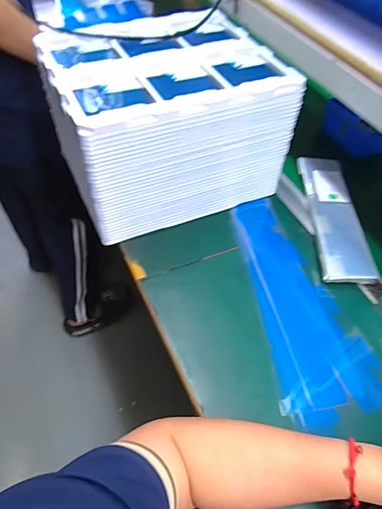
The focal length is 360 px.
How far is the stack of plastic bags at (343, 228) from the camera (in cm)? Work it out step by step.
Opposite edges: (325, 159), (352, 283)
True size ≈ 21.6 cm
Apparent size = √((352 − 325)² + (283 − 159)²) = 127 px
Distance from the camera = focal length × true size / apparent size = 360 × 21.6 / 127 = 61.2 cm
